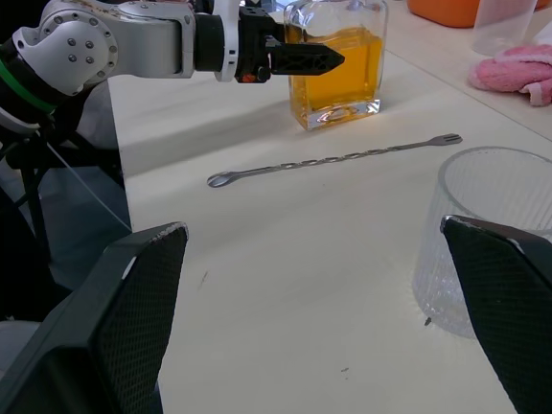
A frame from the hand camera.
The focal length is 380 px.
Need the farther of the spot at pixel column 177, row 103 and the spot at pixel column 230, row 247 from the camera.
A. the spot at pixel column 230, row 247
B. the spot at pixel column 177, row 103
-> B. the spot at pixel column 177, row 103
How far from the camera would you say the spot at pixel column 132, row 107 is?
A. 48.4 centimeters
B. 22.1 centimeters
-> A. 48.4 centimeters
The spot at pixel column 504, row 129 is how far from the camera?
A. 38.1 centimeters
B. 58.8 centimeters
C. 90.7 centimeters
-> A. 38.1 centimeters
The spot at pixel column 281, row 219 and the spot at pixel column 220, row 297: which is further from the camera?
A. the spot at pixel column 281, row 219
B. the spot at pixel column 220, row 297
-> A. the spot at pixel column 281, row 219
